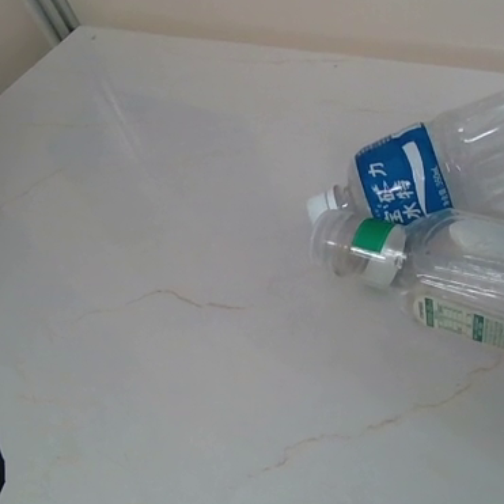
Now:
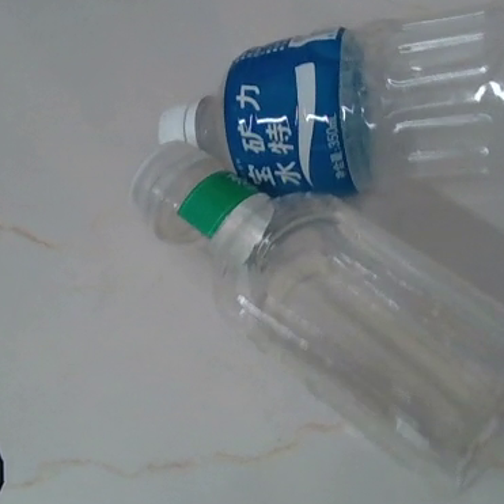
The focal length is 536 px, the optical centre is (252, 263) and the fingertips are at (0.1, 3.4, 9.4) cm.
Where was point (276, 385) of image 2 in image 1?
[444, 350]
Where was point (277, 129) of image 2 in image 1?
[401, 183]
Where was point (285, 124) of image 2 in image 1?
[405, 179]
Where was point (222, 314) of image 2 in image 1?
[387, 317]
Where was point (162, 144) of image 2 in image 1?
[318, 217]
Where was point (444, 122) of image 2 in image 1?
out of view
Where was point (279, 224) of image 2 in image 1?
[425, 229]
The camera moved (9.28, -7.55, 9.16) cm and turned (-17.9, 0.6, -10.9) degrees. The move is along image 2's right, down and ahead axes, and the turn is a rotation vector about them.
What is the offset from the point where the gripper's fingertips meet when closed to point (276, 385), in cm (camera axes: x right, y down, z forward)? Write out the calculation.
Match in image 1: (444, 350)
Lens distortion: small
Corrected for the turn = (444, 350) rotated by (17.9, -0.6, 10.9) degrees = (432, 216)
Disparity in y = 216 − 385 = -169 px
Pixels from centre = 216 − 263 = -47 px
Depth = (focal length × move down − pixels from centre × move ahead) / disparity = (536 × (-7.55) − (-47) × 9.16) / (-169) = (-4046.8 − (-430.52)) / (-169) = -3616.28 / (-169) = 21.4 cm
Right of the camera = (x − centre x) × depth / focal length = (276 − 252) × 21.4 / 536 = 1.0 cm
Down from the camera = (y − centre y) × depth / focal length = (385 − 263) × 21.4 / 536 = 4.9 cm
Offset = (right, down, depth) − fingertips = (1.0, 4.9, 21.4) − (0.1, 3.4, 9.4) = (0.9, 1.5, 12.0) cm
Would the fingertips close on that exact spot? no
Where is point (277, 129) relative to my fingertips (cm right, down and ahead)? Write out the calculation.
Match in image 1: (401, 183)
Lens distortion: small
Corrected for the turn = (401, 183) rotated by (17.9, -0.6, 10.9) degrees = (439, 32)
Disparity in x = 439 − 277 = 162 px
Pixels from centre = 439 − 252 = 187 px
Depth = (focal length × move right − pixels from centre × move ahead) / disparity = (536 × 9.28 − 187 × 9.16) / 162 = (4974.08 − 1712.92) / 162 = 3261.16 / 162 = 20.1 cm
Right of the camera = (x − centre x) × depth / focal length = (277 − 252) × 20.1 / 536 = 0.9 cm
Down from the camera = (y − centre y) × depth / focal length = (129 − 263) × 20.1 / 536 = -5.0 cm
Offset = (right, down, depth) − fingertips = (0.9, -5.0, 20.1) − (0.1, 3.4, 9.4) = (0.8, -8.4, 10.7) cm
Would the fingertips close on that exact spot? no
